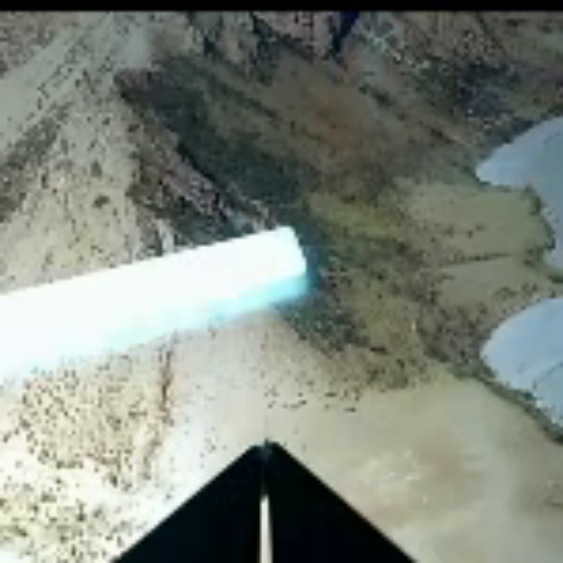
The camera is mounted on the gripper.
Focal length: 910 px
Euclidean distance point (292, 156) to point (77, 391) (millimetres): 247
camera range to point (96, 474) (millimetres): 560
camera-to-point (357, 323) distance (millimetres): 661
